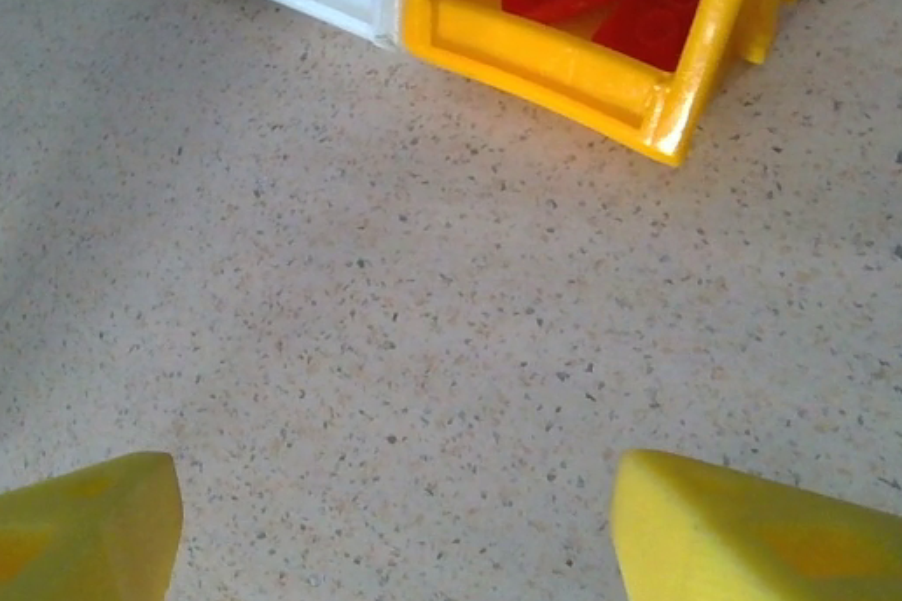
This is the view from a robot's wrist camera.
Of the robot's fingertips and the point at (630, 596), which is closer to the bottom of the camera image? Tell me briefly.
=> The point at (630, 596) is nearer the bottom of the camera image than the robot's fingertips.
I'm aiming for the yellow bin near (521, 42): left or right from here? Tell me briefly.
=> The yellow bin near (521, 42) lies to the gripper's right.
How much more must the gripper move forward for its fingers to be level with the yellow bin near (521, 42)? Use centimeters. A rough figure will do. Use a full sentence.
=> Ignoring sideways offset, the yellow bin near (521, 42) is ahead of the fingertips along the tool axis by 18 centimeters.
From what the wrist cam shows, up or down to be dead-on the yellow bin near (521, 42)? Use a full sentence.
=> In the wrist camera image, pointing straight at the yellow bin near (521, 42) requires the gripper to move up.
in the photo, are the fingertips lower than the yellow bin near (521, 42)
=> Yes.
